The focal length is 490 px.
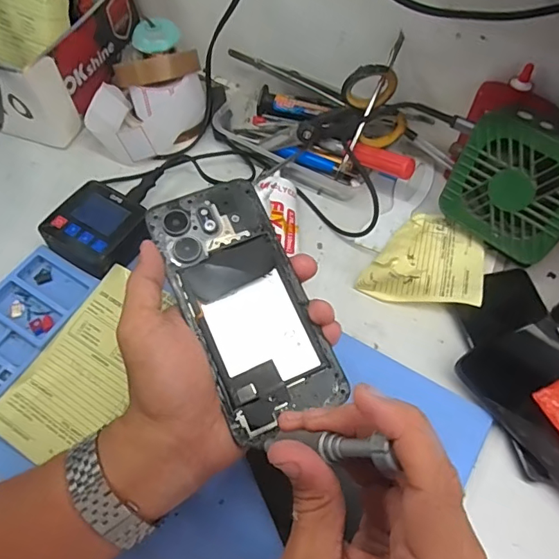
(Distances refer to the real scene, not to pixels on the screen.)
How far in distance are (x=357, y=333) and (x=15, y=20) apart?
16.50 inches

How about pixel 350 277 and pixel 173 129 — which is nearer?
pixel 350 277

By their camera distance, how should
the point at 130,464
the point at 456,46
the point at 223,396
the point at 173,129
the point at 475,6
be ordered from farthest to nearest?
the point at 173,129, the point at 456,46, the point at 475,6, the point at 223,396, the point at 130,464

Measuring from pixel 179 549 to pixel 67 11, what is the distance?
0.46 meters

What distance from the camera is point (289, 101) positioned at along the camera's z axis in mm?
499

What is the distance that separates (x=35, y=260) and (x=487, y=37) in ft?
1.34

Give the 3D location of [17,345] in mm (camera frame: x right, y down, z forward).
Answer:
(-204, 51, 377)

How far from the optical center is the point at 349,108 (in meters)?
0.43

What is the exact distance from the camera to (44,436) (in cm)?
34.2

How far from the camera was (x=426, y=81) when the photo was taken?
435mm

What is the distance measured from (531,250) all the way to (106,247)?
0.34 metres

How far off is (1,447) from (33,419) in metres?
0.03

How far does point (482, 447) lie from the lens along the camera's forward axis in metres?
0.35

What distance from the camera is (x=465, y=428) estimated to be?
0.35 metres

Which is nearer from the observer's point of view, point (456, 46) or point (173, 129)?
point (456, 46)

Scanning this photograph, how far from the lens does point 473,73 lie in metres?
0.41

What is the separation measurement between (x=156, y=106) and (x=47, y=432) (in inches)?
11.90

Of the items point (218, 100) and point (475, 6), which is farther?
point (218, 100)

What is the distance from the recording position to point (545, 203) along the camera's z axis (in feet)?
1.19

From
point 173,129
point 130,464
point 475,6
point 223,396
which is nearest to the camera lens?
point 130,464

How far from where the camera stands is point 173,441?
0.26 meters

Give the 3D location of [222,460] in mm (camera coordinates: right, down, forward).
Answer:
(-32, 102, 275)

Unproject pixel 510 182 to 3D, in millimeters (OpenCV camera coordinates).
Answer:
(178, -75, 375)
